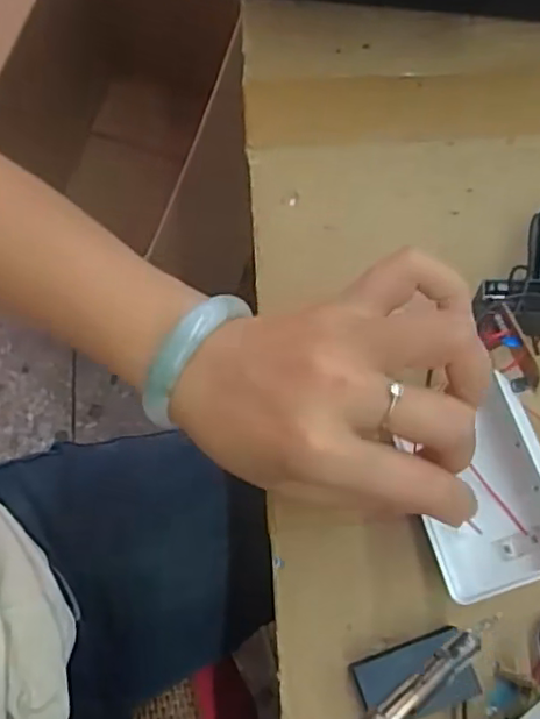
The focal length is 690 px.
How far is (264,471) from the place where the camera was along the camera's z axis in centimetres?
26.6

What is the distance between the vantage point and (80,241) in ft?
1.059

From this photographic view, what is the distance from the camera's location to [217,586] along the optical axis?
48.7cm

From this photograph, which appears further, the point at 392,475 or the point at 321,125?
the point at 321,125

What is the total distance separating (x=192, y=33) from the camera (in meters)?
1.135

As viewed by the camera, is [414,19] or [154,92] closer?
[414,19]

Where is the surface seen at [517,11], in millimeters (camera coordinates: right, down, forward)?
(139, -194, 394)

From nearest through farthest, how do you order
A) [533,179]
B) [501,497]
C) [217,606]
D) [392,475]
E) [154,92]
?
[392,475] < [501,497] < [533,179] < [217,606] < [154,92]

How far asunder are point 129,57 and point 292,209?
0.942 meters

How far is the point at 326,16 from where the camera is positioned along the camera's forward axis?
406 millimetres

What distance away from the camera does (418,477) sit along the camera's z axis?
9.28 inches

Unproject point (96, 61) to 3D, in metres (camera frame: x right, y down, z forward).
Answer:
(-0.282, -0.486, 1.192)

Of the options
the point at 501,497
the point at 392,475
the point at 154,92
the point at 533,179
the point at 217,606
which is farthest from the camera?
the point at 154,92

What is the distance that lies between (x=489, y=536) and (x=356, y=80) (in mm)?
256

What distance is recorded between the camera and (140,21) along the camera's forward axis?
1147mm

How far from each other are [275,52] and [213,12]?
79.8 centimetres

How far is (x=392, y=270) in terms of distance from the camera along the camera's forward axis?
0.821ft

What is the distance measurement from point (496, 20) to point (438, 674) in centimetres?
35.5

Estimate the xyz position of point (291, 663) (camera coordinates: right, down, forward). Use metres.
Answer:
(0.010, 0.136, 0.298)

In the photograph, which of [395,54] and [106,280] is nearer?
[106,280]

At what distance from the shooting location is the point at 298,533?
0.315 meters

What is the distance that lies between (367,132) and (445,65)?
0.061 m

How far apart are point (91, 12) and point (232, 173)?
1.064 ft
